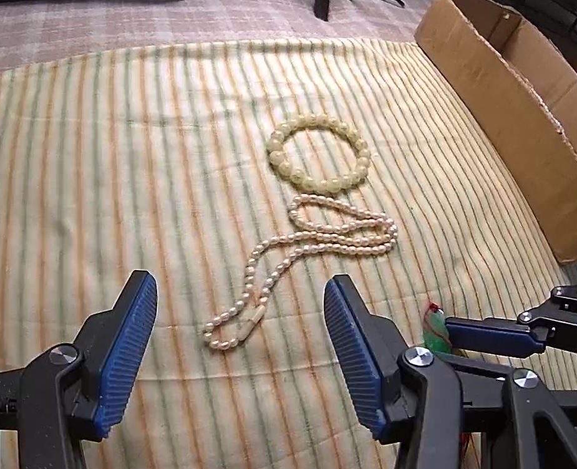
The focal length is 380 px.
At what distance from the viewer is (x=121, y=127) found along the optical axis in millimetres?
187

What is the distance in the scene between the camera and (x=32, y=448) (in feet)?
0.156

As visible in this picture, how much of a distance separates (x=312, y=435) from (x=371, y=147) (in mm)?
170

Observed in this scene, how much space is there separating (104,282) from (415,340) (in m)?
0.149

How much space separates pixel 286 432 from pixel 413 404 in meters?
0.088

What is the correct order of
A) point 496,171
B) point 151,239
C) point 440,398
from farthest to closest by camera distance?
point 496,171 > point 151,239 > point 440,398

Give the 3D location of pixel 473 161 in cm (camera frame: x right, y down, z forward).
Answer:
(14.1, -5.0, 26.3)

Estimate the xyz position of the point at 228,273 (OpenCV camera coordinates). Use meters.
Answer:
(-0.026, 0.018, 0.171)

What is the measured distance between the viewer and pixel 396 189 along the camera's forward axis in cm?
22.6

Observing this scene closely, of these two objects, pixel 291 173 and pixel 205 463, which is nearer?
pixel 205 463

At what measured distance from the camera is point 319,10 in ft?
1.028

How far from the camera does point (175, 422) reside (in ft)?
0.443

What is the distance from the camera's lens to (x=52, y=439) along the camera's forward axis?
51 mm

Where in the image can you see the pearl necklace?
[313, 248]

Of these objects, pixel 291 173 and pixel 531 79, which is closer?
pixel 291 173

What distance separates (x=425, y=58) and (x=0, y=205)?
354 millimetres

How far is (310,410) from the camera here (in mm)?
154

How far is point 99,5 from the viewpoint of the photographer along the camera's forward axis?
0.760ft
